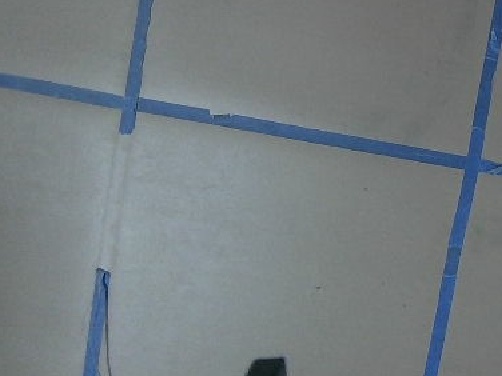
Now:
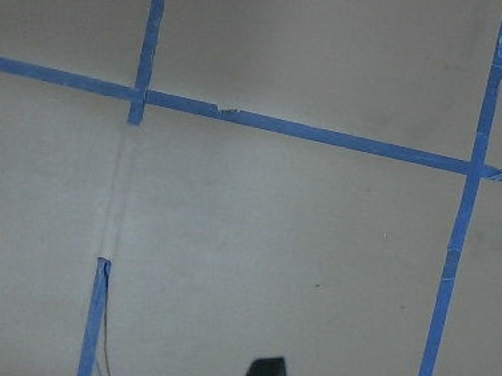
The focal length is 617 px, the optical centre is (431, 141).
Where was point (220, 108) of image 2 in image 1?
[213, 113]
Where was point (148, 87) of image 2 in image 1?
[139, 95]
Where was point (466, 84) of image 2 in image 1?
[460, 78]
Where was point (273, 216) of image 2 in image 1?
[270, 220]
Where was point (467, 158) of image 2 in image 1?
[465, 152]
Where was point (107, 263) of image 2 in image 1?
[106, 274]
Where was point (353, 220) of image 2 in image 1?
[351, 220]
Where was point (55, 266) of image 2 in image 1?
[54, 278]
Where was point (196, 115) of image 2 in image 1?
[189, 121]
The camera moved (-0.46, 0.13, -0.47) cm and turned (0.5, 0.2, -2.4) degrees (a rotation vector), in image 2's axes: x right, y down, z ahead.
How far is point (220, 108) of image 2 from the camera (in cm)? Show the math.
In image 1: (213, 113)
Lens distortion: small
Without the rotation = (213, 113) rotated by (-0.5, -0.2, 2.4) degrees = (212, 109)
Disparity in x = 212 - 220 = -8 px, too small to triangulate
Depth by eye ≈ 44.1 cm
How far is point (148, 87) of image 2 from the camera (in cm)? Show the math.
In image 1: (139, 95)
Lens distortion: small
Without the rotation = (139, 95) rotated by (-0.5, -0.2, 2.4) degrees = (139, 88)
Disparity in x = 139 - 148 = -9 px, too small to triangulate
Depth by eye ≈ 43.8 cm
